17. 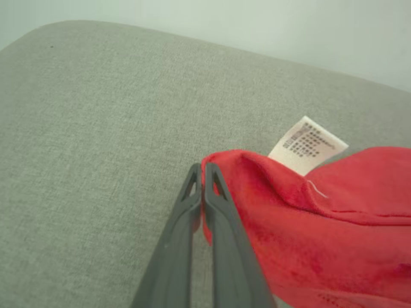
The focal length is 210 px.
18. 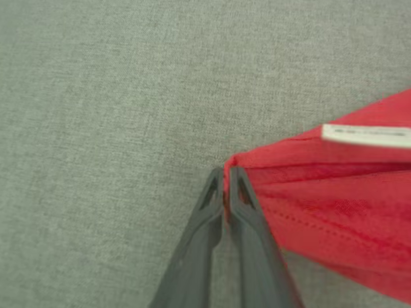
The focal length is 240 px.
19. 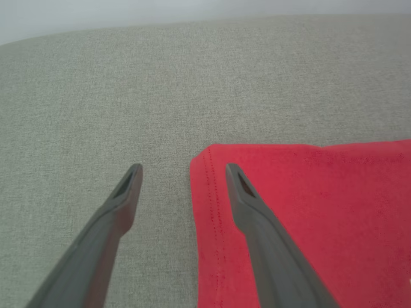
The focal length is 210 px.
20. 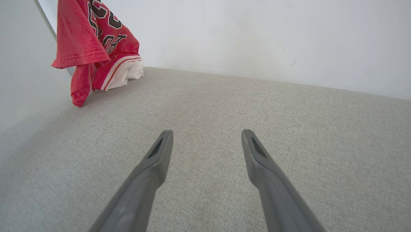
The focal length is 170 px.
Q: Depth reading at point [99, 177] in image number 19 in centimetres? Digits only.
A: 16.7
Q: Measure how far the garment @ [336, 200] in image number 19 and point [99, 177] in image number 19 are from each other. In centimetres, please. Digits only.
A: 18.3
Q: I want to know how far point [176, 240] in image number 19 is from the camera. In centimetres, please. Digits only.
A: 15.3
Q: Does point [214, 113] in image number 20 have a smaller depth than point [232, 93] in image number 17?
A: no
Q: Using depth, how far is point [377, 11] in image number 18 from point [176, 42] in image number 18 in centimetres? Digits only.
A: 11.3
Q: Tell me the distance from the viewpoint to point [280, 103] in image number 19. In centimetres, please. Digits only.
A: 20.0
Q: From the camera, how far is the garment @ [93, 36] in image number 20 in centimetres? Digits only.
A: 31.0
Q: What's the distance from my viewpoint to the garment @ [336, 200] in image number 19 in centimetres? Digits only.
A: 16.1
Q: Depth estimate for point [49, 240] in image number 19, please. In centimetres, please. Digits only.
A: 14.9
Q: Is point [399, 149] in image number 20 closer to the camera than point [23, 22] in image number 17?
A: yes
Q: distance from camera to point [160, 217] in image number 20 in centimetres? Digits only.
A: 17.8
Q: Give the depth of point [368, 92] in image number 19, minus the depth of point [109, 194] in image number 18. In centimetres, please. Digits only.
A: 10.3
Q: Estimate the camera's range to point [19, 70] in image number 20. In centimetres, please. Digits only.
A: 78.3
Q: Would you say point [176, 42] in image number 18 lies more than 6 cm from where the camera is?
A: yes
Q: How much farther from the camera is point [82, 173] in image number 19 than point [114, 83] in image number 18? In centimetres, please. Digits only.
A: 4.2
